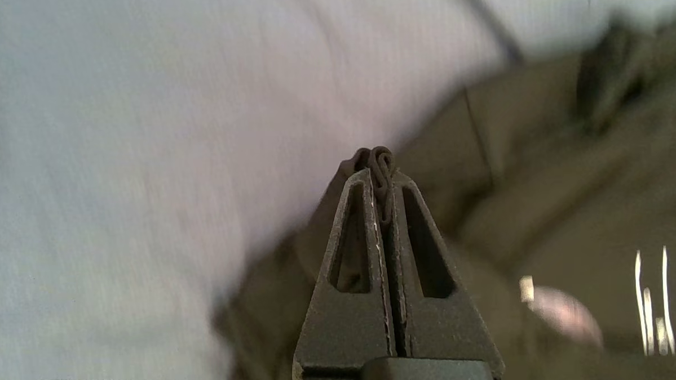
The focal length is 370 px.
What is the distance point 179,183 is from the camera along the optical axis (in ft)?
0.679

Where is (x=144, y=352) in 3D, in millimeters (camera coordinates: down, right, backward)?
(87, -103, -194)

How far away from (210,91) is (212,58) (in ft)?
0.070

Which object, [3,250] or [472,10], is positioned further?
[472,10]

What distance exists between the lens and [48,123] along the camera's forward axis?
0.644 feet

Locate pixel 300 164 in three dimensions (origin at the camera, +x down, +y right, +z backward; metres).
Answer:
(-0.016, -0.023, -0.224)

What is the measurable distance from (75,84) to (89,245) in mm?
88

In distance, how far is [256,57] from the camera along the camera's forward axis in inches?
9.01

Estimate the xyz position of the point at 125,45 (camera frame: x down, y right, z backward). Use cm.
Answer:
(-8.3, -12.2, -21.2)

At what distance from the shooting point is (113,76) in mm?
208

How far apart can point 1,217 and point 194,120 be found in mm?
106

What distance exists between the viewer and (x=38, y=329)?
186 mm

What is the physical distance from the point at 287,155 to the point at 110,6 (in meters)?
0.132

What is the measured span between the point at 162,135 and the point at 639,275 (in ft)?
1.055

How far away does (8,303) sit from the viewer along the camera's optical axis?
0.184 metres

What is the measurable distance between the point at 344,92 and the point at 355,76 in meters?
0.014

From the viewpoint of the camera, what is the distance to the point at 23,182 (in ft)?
0.624

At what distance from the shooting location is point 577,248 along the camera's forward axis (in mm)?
239

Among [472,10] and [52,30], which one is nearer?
[52,30]

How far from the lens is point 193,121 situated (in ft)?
0.701
